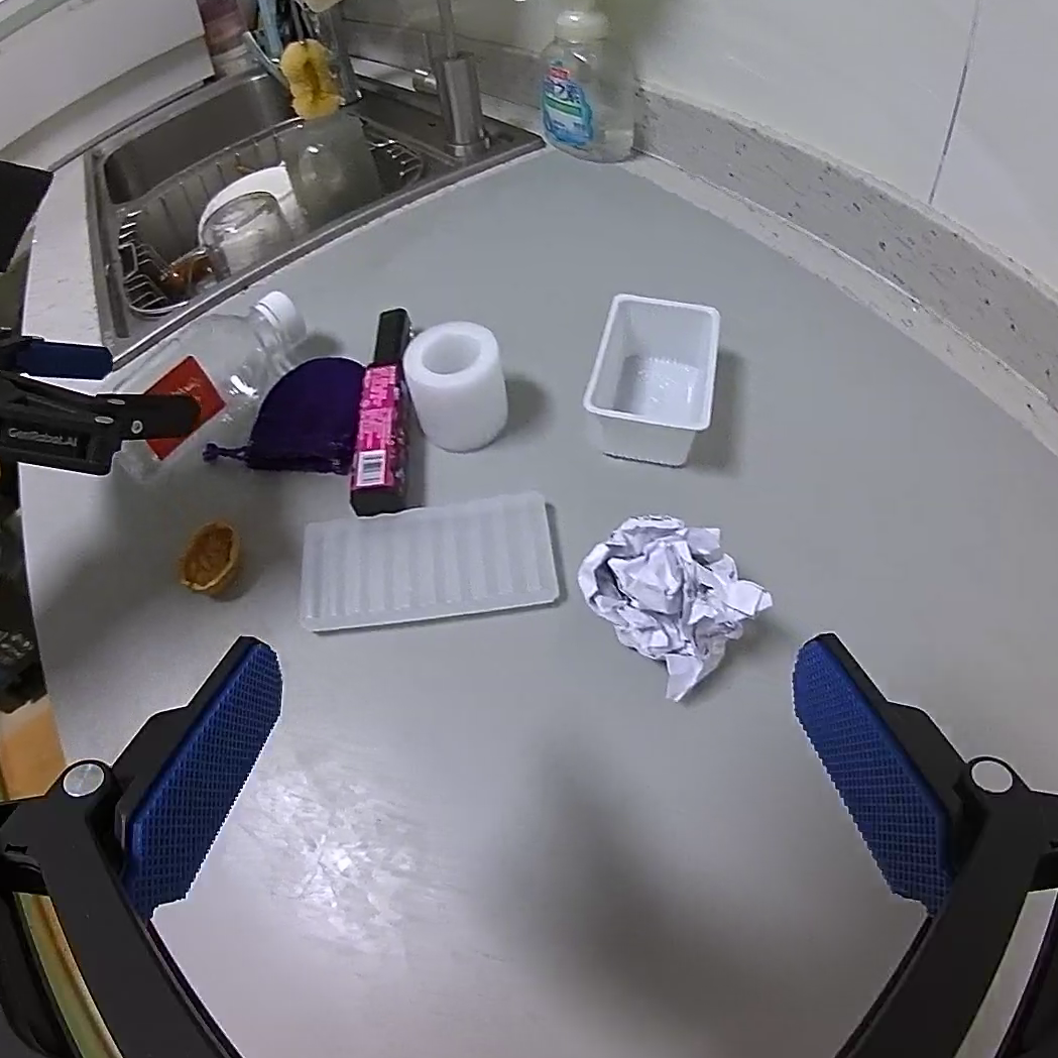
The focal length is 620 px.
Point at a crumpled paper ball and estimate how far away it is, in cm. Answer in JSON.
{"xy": [664, 586], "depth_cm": 19.7}
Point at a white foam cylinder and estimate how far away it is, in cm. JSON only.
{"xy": [454, 384], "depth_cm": 26.0}
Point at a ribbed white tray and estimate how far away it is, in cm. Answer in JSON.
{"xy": [432, 561], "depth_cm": 25.1}
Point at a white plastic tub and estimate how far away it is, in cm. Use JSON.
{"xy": [654, 379], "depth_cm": 31.0}
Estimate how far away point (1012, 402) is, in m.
0.284
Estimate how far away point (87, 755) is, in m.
0.208
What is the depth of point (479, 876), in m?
0.183
